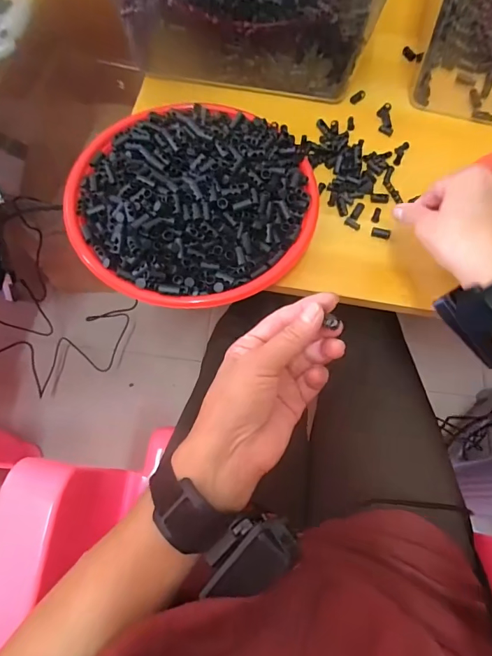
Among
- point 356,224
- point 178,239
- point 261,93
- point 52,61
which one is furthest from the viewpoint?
point 52,61

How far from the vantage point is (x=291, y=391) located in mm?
315

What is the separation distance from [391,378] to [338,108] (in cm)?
32.1

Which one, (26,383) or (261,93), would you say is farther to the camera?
(26,383)

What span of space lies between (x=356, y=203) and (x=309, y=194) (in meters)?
0.060

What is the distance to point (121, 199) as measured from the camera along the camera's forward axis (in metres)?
0.392

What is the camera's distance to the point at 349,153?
0.459 meters

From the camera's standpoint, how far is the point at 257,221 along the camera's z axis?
1.285 ft

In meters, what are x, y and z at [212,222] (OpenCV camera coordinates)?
(-0.030, -0.095, 0.384)

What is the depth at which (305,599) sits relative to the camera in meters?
0.278

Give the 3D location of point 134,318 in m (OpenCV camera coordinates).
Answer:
(-0.238, -0.020, 0.909)

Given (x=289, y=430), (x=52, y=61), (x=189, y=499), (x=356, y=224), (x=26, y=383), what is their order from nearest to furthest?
(x=189, y=499) → (x=289, y=430) → (x=356, y=224) → (x=52, y=61) → (x=26, y=383)

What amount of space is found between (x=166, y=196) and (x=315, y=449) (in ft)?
1.045

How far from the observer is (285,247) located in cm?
40.0

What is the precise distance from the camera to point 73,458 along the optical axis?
34.02 inches

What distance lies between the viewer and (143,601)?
0.876 ft

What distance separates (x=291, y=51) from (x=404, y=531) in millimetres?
490

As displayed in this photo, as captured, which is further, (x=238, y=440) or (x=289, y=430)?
(x=289, y=430)

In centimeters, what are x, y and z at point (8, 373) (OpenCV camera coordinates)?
(-57.4, 11.0, 102.5)

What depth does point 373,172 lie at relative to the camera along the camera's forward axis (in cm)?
46.2

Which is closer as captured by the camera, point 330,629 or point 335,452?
point 330,629

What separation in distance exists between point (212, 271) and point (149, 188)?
9.7cm

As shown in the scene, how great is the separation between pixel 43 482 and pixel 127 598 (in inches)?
5.82
